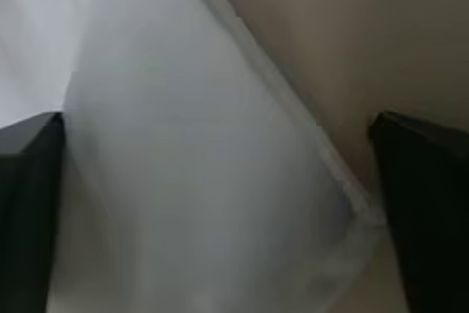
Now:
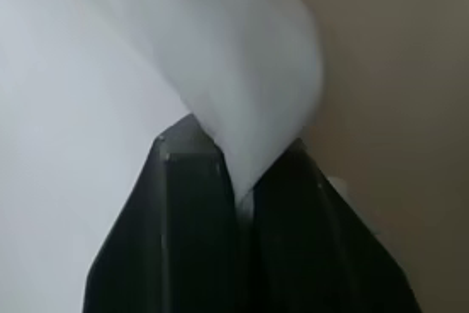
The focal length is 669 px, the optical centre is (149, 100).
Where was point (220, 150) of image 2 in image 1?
moved
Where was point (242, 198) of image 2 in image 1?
moved
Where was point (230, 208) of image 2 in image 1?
on the gripper
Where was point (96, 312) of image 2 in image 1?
on the gripper
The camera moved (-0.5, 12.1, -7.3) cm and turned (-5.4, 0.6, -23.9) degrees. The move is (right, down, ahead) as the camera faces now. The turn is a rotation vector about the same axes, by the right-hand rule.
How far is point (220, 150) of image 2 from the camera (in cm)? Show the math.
Match in image 1: it moved, so can't triangulate
Estimated depth: about 7.0 cm
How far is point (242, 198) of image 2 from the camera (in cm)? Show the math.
Match in image 1: it moved, so can't triangulate
Estimated depth: about 6.7 cm
